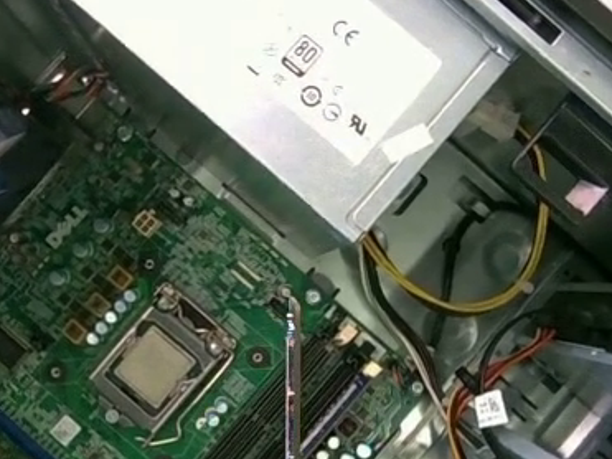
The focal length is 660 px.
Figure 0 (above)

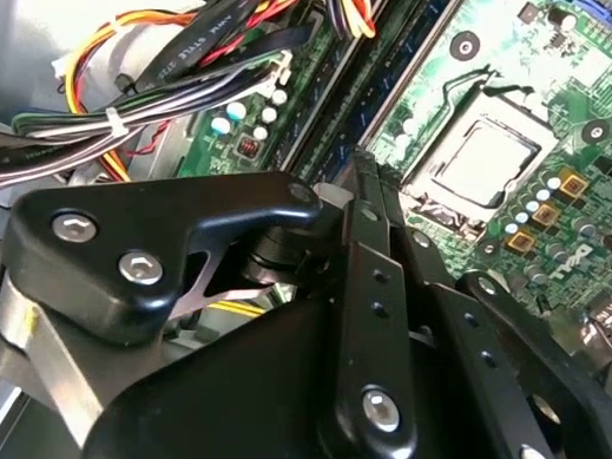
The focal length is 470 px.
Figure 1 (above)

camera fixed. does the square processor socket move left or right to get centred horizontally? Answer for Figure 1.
Left
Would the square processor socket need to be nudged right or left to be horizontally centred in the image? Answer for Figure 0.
Right
